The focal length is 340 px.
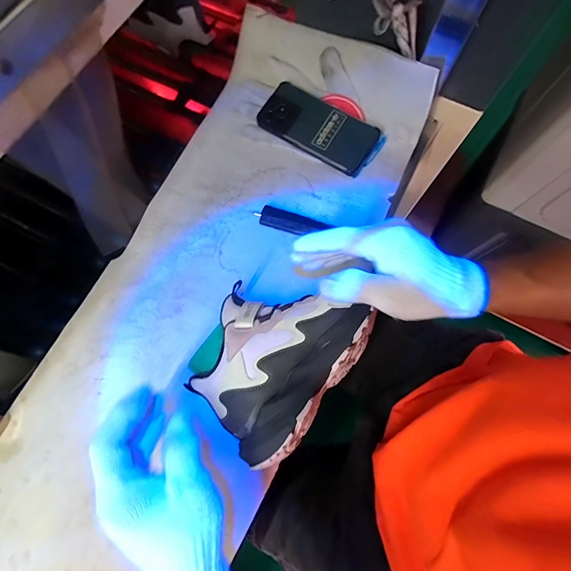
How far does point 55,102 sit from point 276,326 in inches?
10.71

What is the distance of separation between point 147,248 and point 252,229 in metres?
0.139

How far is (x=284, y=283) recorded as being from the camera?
0.437 m

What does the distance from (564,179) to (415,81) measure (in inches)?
15.54

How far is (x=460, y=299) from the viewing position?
310 millimetres

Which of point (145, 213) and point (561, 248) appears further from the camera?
point (145, 213)

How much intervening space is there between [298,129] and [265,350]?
322mm

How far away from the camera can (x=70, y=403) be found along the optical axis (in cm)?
39.5

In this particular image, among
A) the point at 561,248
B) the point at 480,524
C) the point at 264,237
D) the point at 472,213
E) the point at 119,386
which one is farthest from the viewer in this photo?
the point at 472,213

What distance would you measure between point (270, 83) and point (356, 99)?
0.132 meters

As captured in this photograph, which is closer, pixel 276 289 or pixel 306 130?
pixel 276 289

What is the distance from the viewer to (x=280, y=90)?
49.9cm

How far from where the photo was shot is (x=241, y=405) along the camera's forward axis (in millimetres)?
338

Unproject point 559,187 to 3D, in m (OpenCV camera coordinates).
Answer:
(0.507, -0.181, 0.635)

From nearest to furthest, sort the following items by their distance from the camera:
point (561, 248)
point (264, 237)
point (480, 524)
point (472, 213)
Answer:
point (480, 524) < point (561, 248) < point (264, 237) < point (472, 213)

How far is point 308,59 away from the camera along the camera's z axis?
49.6 centimetres

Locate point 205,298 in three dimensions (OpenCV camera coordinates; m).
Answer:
(-0.101, 0.016, 0.436)

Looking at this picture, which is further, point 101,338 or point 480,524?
point 101,338

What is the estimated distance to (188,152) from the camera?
480mm

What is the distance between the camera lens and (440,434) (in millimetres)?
361

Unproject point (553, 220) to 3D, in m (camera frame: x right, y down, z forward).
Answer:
(0.539, -0.131, 0.691)

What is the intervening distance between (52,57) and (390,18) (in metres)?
0.321

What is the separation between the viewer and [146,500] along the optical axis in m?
0.261
